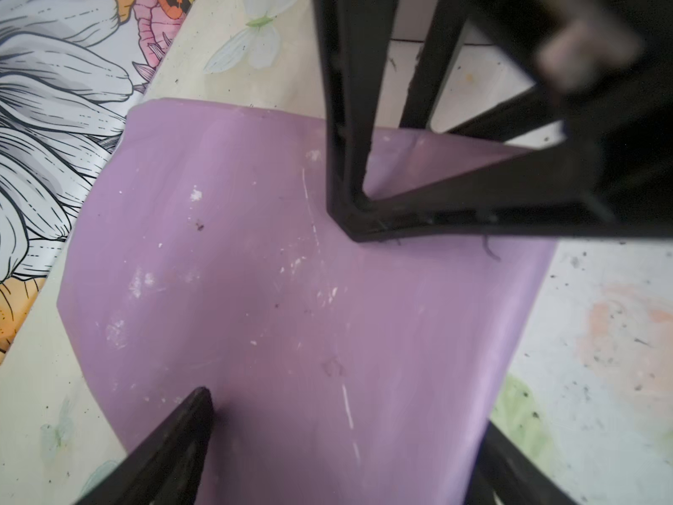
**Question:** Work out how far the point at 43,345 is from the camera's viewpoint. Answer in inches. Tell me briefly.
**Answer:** 10.5 inches from the camera.

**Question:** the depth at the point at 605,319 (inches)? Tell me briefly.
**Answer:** Roughly 4.9 inches from the viewpoint.

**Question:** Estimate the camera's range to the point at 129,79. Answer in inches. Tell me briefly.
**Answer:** 12.3 inches.

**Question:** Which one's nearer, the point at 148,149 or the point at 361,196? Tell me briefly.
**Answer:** Should be the point at 361,196.

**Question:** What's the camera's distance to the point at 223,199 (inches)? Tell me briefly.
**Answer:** Close to 4.5 inches.

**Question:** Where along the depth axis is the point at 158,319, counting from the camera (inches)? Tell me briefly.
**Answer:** 4.3 inches.

